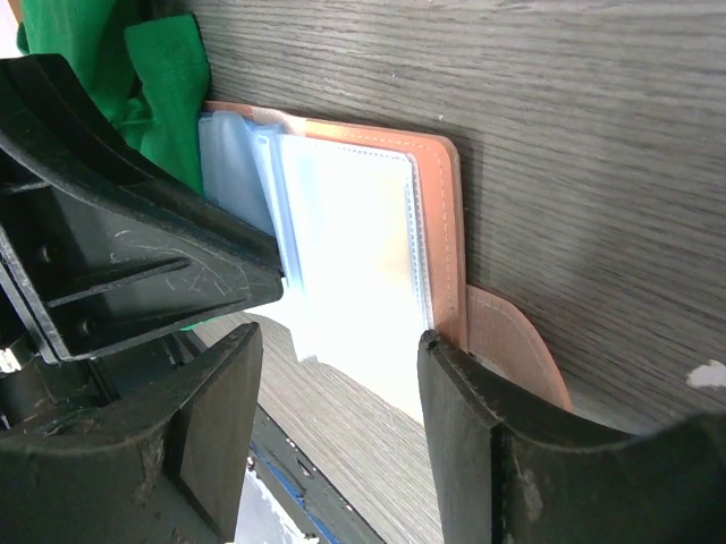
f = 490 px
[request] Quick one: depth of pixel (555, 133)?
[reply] 99 mm
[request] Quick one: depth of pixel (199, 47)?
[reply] 194 mm
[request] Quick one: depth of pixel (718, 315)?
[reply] 89 mm
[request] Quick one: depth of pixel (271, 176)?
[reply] 173 mm
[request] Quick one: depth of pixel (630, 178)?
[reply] 91 mm
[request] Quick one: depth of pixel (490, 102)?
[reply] 107 mm
